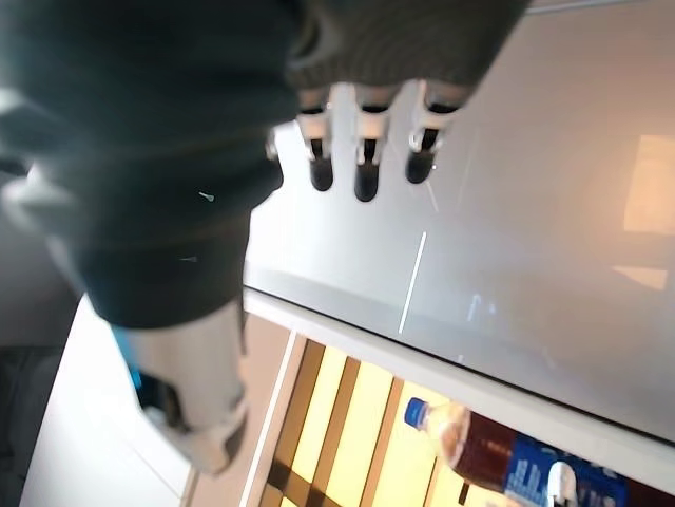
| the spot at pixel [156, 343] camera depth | 2.7 inches. |
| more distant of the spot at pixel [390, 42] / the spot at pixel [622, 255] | The spot at pixel [622, 255]. |
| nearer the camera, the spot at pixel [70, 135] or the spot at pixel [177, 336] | The spot at pixel [70, 135]. |
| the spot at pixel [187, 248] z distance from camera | 2.4 inches. |
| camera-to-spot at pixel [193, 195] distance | 2.2 inches. |
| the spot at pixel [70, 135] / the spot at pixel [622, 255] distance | 9.5 inches. |
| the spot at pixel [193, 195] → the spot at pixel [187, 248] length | 0.4 inches. |
